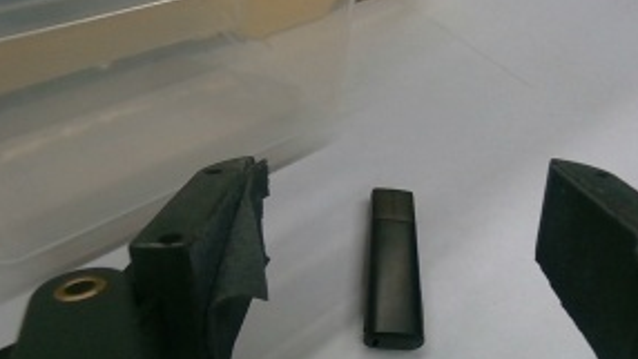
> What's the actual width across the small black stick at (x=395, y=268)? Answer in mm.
Around 17mm
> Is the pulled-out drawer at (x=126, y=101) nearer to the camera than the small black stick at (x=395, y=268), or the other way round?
The small black stick
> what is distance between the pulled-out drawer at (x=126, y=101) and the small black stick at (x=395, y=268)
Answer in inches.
Around 5.2in
